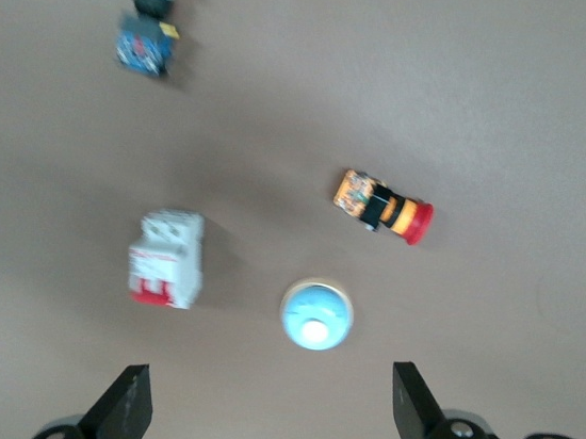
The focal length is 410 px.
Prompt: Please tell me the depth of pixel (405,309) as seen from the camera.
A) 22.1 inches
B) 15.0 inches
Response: B) 15.0 inches

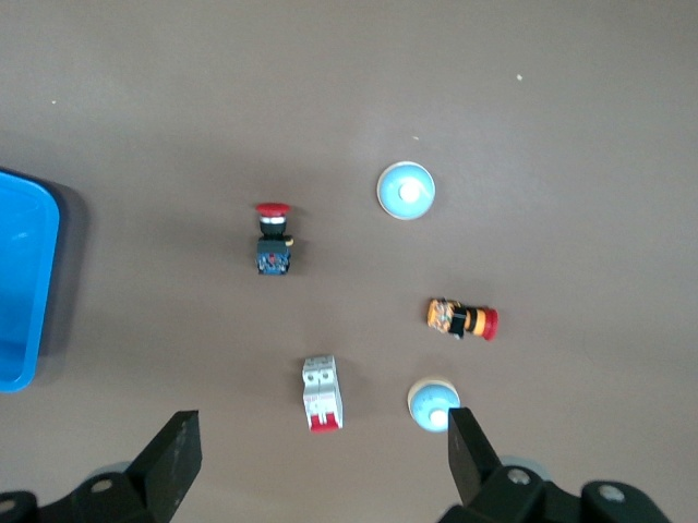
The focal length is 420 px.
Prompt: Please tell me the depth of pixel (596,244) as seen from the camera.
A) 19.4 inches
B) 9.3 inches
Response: A) 19.4 inches

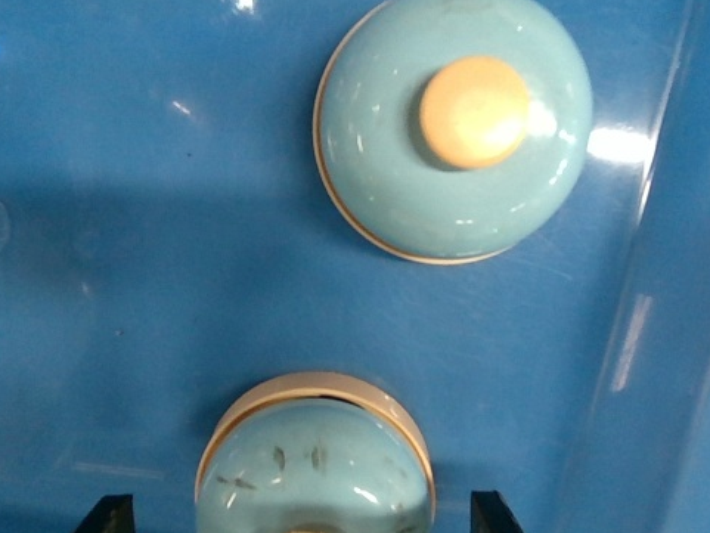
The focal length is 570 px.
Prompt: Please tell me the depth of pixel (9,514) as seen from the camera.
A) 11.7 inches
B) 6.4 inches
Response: B) 6.4 inches

